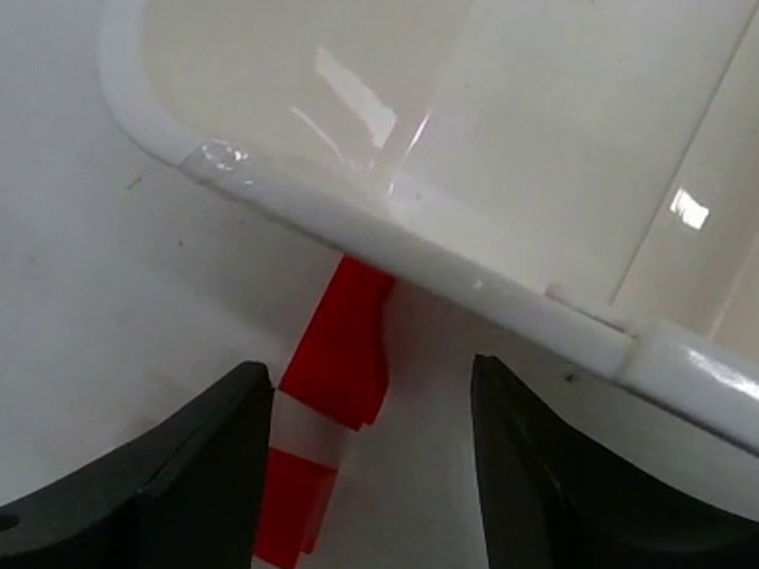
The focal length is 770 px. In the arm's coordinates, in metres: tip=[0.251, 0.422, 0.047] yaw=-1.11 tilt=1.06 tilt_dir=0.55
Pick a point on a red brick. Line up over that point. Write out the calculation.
Red brick: at (339, 336)
Going straight down, the gripper lands at: (382, 378)
Offset right in the picture: about -0.008 m
Offset up in the picture: about 0.008 m
Picture right, in the arm's axes = (cos(yaw), sin(yaw)) = (cos(-1.11), sin(-1.11)) = (0.445, -0.896)
Picture up, in the arm's axes = (-sin(yaw), cos(yaw)) = (0.896, 0.445)
Move = offset right * picture right + offset up * picture up = -0.008 * (0.445, -0.896) + 0.008 * (0.896, 0.445) = (0.004, 0.011) m
Target = tip + move = (0.251, 0.422) + (0.004, 0.011) = (0.255, 0.433) m
Length of the move = sqrt(0.004^2 + 0.011^2) = 0.012 m
Lined up to begin with (within 0.02 m)? 0.012 < 0.02, so yes
